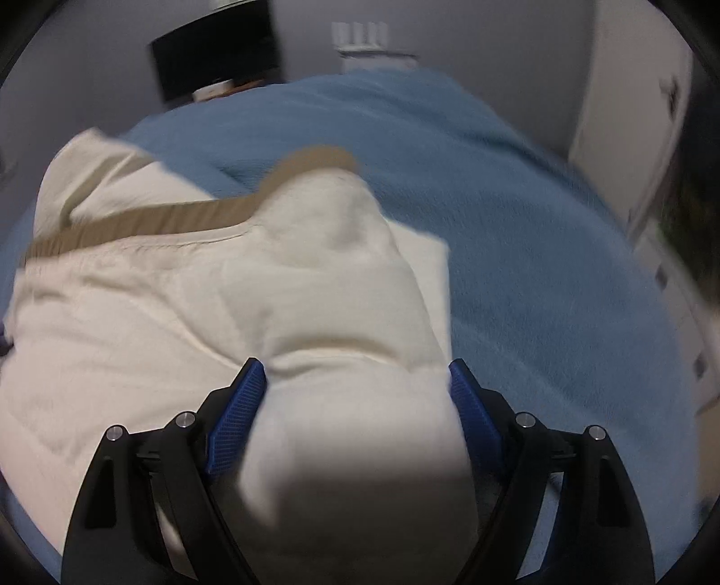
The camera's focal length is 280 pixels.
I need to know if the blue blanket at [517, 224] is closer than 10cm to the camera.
no
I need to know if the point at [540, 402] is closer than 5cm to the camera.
no
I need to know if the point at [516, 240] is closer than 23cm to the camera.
yes
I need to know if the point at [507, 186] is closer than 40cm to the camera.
yes
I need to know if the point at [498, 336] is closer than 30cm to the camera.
yes
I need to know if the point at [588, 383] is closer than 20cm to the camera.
yes
